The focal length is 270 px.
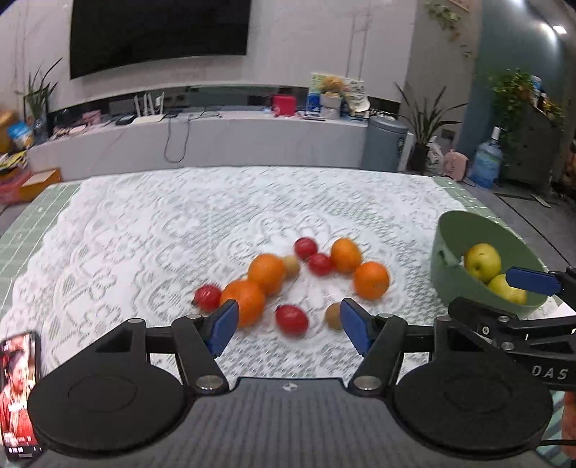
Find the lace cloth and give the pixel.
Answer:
[144,234]

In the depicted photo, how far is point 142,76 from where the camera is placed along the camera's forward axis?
1292 mm

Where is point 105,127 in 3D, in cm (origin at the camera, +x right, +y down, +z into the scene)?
(-115.0, -70.8, 128.0)

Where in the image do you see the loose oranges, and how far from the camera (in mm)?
(267,273), 275 mm

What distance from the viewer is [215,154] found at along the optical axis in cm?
150.8

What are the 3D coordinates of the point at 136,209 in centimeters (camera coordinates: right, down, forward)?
(-26.6, -5.5, 41.5)

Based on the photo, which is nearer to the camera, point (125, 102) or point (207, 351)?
point (207, 351)

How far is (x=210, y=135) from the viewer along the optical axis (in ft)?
4.702

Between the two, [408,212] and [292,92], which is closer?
[408,212]

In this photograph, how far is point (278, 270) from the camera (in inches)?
11.16

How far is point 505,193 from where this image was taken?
1947 mm

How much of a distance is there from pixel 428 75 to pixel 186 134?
1840mm

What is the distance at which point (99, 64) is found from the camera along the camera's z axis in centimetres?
108.5

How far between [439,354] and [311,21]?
189.8 cm

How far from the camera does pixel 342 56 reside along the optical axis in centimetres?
148.4

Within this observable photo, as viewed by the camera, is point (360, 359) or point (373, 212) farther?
point (373, 212)

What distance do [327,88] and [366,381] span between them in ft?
6.082

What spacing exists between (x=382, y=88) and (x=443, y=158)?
749 mm

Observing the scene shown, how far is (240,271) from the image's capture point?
326mm
